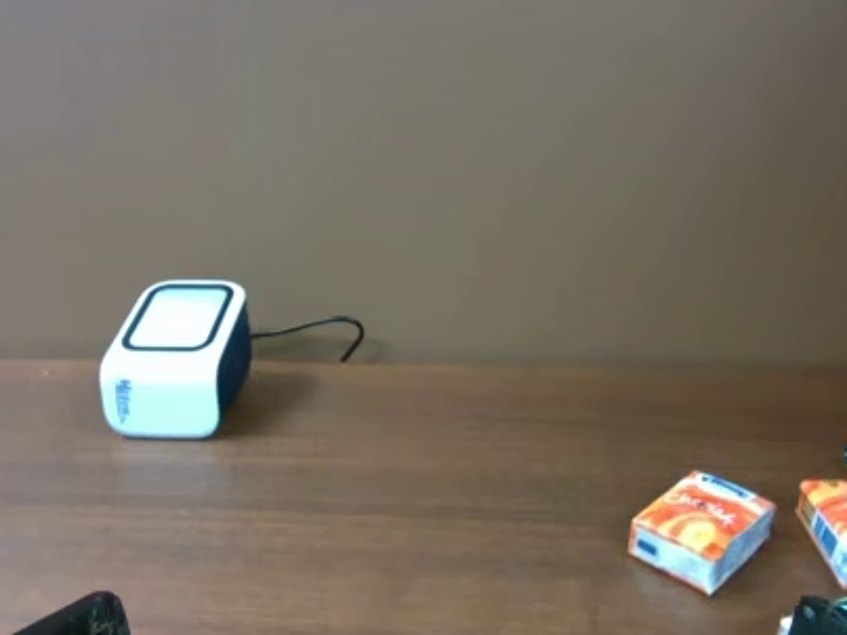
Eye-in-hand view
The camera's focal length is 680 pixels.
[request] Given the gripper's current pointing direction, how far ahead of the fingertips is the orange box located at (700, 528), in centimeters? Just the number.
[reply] 22.9
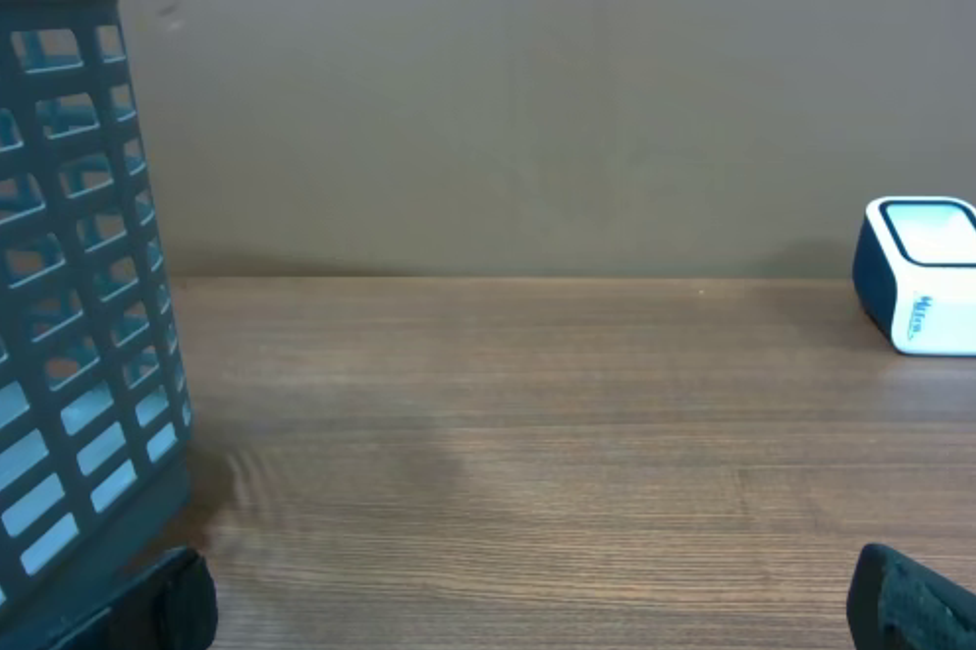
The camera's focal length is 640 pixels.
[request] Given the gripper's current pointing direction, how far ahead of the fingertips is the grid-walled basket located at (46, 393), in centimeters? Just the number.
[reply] 14.5
